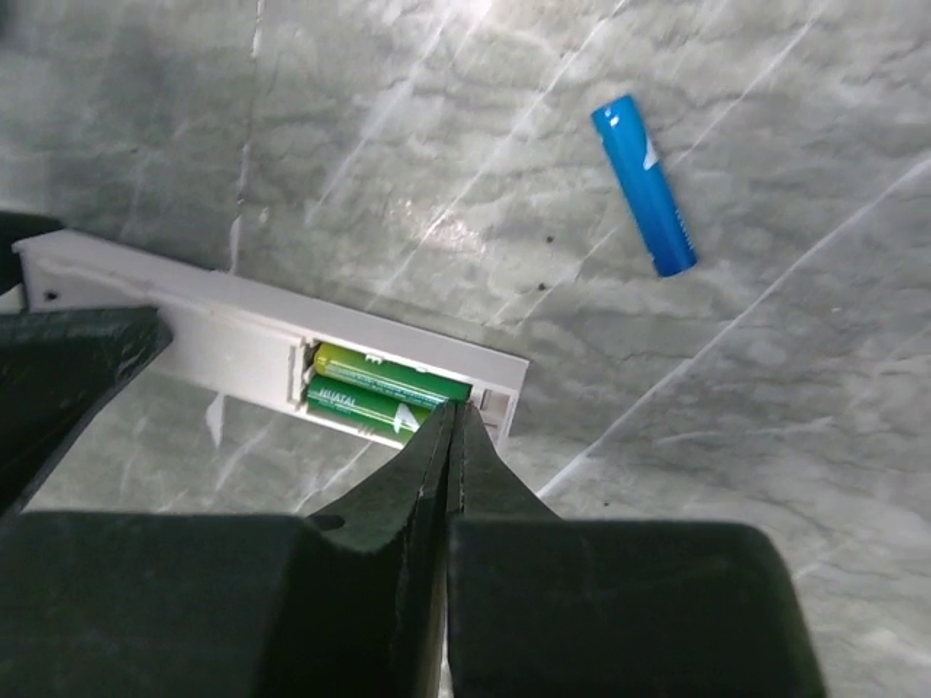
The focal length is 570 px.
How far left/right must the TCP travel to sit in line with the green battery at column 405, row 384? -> Laterally, the green battery at column 405, row 384 lies away from the gripper tips by 14 millimeters left.
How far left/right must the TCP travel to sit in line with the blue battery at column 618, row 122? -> Laterally, the blue battery at column 618, row 122 lies away from the gripper tips by 37 millimeters right.
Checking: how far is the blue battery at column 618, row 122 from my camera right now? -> In this image, the depth of the blue battery at column 618, row 122 is roughly 127 millimeters.
